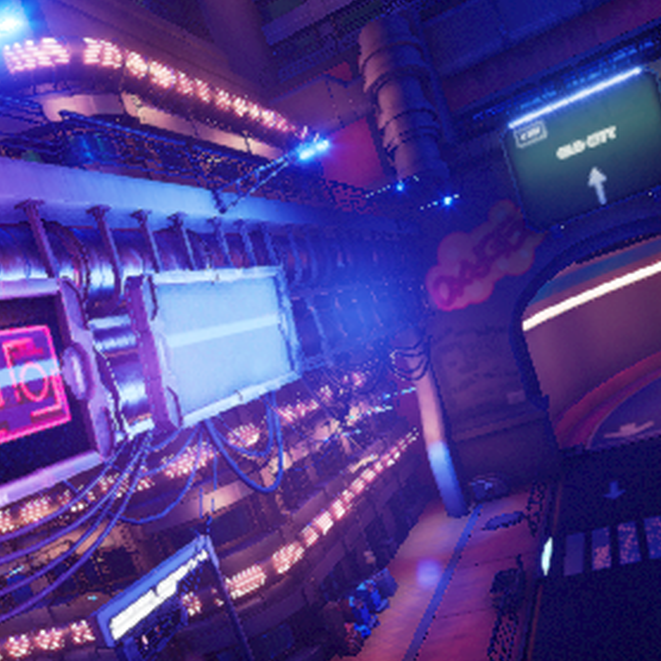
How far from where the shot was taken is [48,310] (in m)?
12.4

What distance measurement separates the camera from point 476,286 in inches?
1689

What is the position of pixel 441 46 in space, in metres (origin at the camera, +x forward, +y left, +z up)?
(43.98, -5.95, 14.72)

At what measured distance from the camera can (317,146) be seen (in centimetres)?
1909

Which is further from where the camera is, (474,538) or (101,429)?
(474,538)

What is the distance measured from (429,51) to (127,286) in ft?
109

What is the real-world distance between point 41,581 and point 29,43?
18504 mm

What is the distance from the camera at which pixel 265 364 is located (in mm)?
19699

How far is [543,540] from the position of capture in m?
32.2

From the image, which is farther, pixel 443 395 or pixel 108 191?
pixel 443 395

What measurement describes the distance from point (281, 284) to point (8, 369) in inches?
427

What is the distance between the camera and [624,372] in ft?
205

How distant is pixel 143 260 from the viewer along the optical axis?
654 inches

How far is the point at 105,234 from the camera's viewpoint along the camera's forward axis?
15.4 meters

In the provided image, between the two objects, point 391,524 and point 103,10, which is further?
point 391,524

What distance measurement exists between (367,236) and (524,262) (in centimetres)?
1057

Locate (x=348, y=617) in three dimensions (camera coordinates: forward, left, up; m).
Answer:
(27.60, -0.69, -11.01)

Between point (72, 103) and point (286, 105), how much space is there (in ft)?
72.8

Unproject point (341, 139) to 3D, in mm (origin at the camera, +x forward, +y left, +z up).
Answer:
(46784, -641, 10640)

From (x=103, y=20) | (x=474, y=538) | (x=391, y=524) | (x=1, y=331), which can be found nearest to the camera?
(x=1, y=331)

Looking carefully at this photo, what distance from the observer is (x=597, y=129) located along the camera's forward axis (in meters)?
39.8

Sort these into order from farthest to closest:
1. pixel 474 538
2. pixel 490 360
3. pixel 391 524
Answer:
pixel 490 360 > pixel 391 524 > pixel 474 538

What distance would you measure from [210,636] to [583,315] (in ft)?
147
